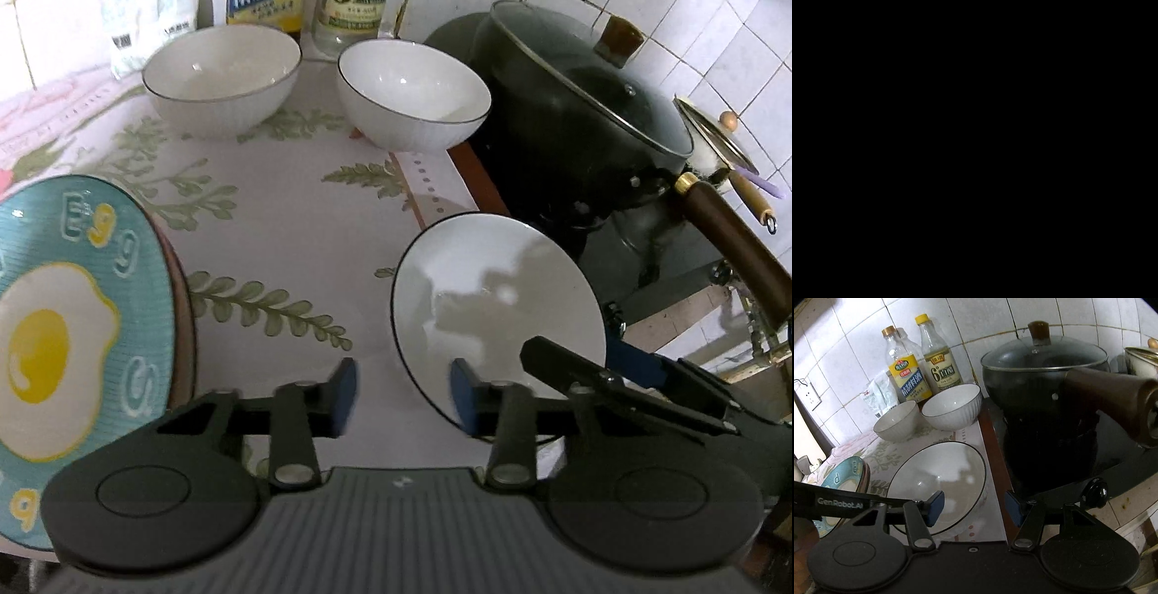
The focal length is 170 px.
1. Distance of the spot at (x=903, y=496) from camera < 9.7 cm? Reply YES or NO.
NO
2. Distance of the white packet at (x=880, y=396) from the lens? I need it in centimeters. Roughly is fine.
42 cm
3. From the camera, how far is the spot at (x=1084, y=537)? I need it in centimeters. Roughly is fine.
5 cm
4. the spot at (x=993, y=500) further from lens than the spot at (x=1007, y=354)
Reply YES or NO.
NO
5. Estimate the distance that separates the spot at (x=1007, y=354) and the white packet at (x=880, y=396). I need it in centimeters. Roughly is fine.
37 cm
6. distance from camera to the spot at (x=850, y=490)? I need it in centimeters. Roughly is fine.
27 cm
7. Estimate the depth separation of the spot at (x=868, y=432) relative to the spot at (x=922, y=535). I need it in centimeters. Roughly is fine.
45 cm
